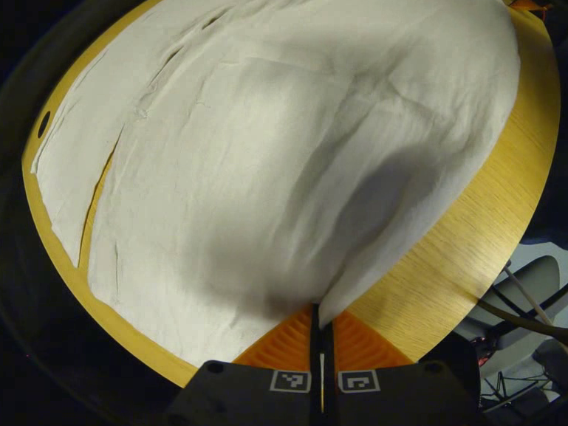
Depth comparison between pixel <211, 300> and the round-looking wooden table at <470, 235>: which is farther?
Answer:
Pixel <211, 300>
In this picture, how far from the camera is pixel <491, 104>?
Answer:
About 9.6 centimeters
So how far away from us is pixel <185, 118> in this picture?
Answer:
About 14.0 centimeters
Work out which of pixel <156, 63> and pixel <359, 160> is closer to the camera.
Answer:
Pixel <359, 160>
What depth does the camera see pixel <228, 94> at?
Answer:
About 13.4 centimeters
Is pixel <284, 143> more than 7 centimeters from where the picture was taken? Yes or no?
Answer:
Yes
